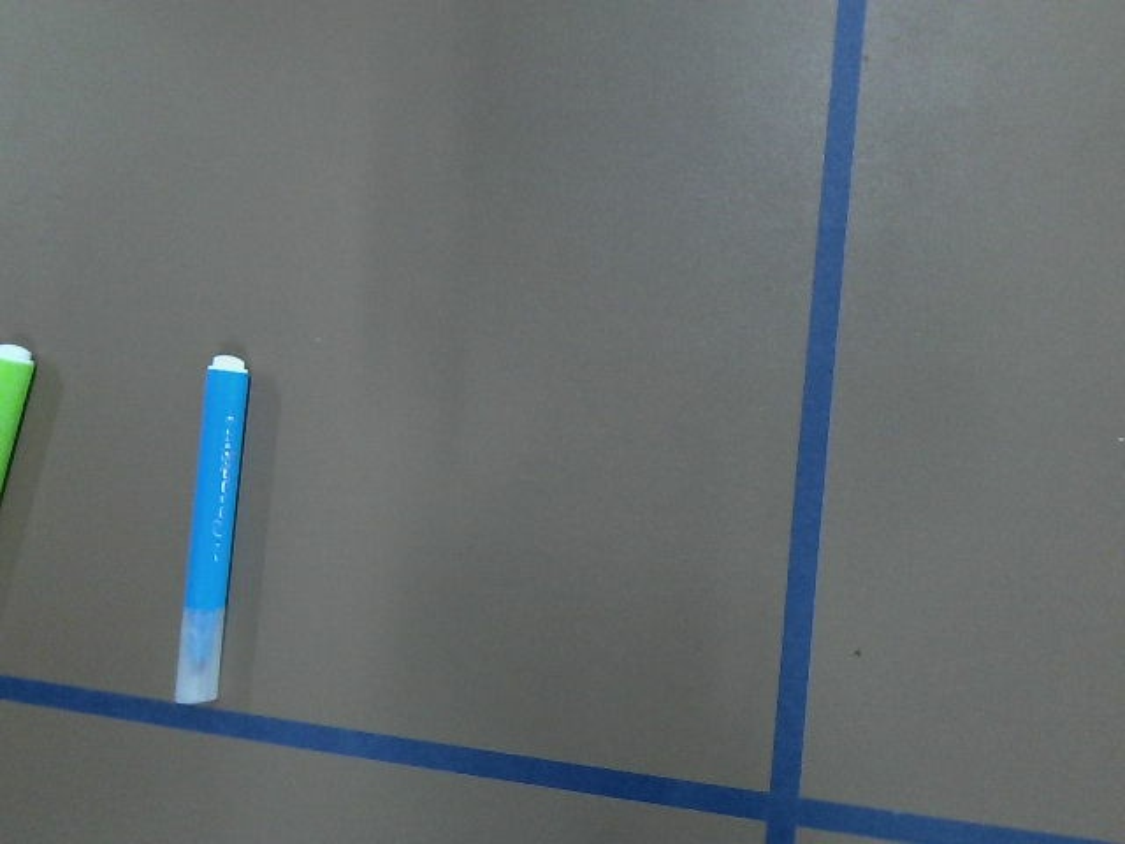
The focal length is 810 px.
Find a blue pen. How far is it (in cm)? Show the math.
Location: (229, 378)
Endpoints: (194, 702), (230, 355)
Size in pixels = √((230 - 194)² + (702 - 355)²) = 349 px
True size ≈ 13.6 cm
Distance = focal length × true size / size in pixels = 810 × 13.6 / 349 = 31.6 cm
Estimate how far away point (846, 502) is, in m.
0.289
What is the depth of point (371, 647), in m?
0.311
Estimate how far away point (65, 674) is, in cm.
33.0
